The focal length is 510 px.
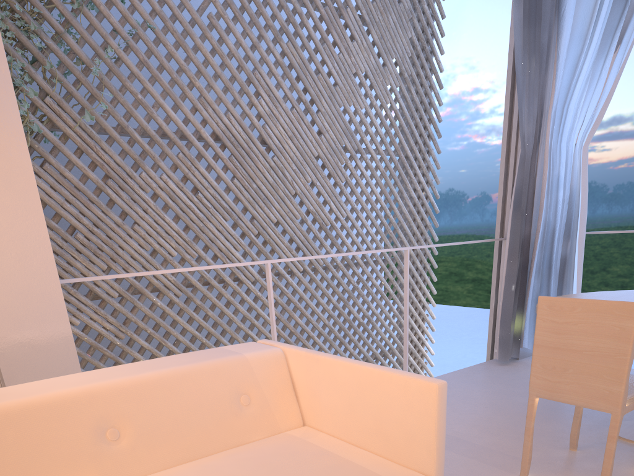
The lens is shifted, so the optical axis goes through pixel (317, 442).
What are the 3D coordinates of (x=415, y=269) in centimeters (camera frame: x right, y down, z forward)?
(87, -153, 449)

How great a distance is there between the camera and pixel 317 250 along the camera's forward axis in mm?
3551

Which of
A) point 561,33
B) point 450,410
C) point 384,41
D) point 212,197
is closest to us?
point 450,410

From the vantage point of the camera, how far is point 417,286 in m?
4.52

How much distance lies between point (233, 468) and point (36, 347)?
568 mm

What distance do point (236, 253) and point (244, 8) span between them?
1269 millimetres

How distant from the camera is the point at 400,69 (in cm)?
369

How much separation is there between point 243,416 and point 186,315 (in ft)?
12.0

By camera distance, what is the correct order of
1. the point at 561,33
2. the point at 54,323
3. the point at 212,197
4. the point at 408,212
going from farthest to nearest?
the point at 408,212
the point at 212,197
the point at 561,33
the point at 54,323

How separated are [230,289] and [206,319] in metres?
1.47

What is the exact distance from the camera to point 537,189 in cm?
193

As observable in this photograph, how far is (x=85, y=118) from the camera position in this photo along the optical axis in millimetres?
2311

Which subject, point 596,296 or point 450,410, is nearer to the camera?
point 596,296

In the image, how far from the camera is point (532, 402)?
1.11 meters

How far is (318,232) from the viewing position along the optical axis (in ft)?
11.6

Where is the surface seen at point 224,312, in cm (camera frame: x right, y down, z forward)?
(-57, -81, 316)

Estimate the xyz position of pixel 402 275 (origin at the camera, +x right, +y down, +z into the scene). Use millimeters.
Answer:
(730, -1426, 4339)

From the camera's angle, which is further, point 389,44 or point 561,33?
point 389,44

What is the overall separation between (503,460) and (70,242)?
229 cm

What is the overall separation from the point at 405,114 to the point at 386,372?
12.7 feet

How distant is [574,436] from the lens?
4.21 ft

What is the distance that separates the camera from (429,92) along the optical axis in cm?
393

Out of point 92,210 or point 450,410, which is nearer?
point 450,410
